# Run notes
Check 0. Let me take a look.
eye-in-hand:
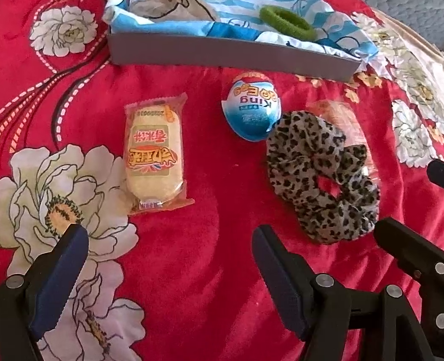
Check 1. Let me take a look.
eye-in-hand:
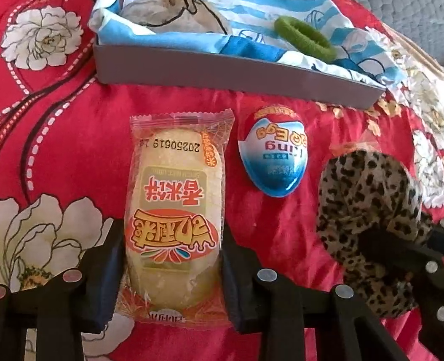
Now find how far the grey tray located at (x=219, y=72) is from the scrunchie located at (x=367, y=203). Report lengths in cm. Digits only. 14.5
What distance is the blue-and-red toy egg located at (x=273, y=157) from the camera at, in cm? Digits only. 15.9
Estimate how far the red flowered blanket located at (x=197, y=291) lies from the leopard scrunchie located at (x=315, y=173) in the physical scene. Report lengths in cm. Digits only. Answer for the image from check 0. 11.4
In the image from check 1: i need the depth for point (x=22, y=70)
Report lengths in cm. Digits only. 15.7
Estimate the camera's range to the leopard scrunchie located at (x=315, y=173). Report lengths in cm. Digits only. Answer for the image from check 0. 18.2
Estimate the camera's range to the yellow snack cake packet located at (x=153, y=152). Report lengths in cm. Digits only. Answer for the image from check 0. 17.1
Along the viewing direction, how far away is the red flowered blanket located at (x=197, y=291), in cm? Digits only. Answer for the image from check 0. 15.9
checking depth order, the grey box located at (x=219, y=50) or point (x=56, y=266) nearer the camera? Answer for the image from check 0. point (x=56, y=266)
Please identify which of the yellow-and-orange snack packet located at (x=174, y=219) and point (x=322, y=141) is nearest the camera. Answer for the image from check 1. yellow-and-orange snack packet located at (x=174, y=219)
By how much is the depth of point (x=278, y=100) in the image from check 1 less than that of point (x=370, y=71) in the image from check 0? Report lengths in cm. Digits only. 8.8
